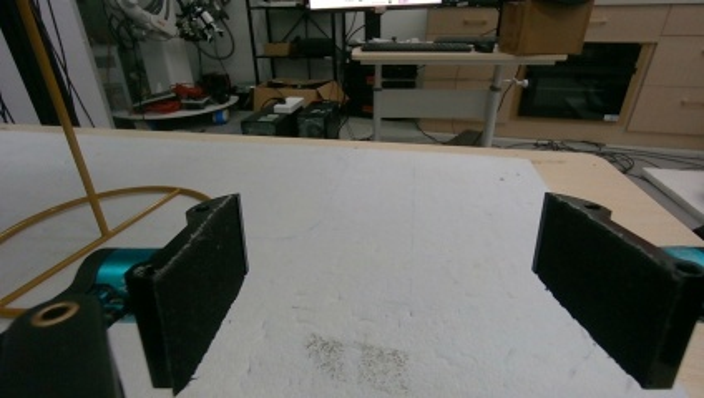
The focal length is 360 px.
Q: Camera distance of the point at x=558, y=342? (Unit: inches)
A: Roughly 7.2 in from the viewpoint.
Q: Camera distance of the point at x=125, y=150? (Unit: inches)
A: Roughly 17.5 in from the viewpoint.
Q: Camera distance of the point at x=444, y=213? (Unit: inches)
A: Roughly 11.9 in from the viewpoint.
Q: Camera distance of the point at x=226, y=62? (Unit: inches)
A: Roughly 129.6 in from the viewpoint.
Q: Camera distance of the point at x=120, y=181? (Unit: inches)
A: Roughly 14.3 in from the viewpoint.
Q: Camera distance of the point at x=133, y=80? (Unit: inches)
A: Roughly 105.4 in from the viewpoint.
